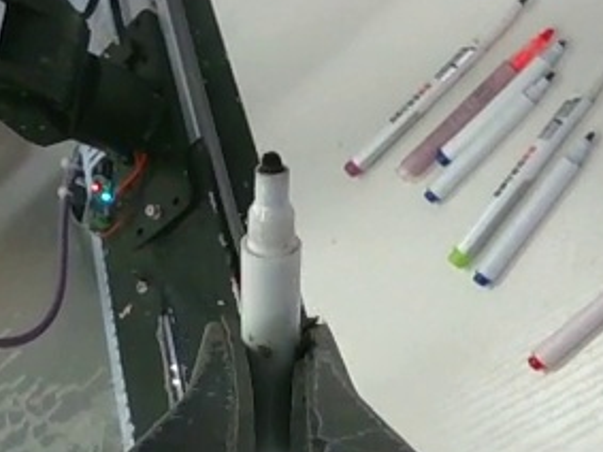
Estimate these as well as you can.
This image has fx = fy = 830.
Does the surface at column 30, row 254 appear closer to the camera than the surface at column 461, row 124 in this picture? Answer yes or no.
No.
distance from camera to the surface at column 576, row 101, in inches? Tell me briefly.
Estimated at 15.3 inches.
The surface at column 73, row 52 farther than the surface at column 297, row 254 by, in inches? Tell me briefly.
Something like 16.3 inches.
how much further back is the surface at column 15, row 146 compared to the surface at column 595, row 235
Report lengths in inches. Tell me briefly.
Roughly 15.7 inches farther from the camera.
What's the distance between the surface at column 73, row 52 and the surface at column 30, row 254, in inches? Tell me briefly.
They're about 9.0 inches apart.
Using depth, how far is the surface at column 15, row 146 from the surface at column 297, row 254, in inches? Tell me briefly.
Close to 27.7 inches.
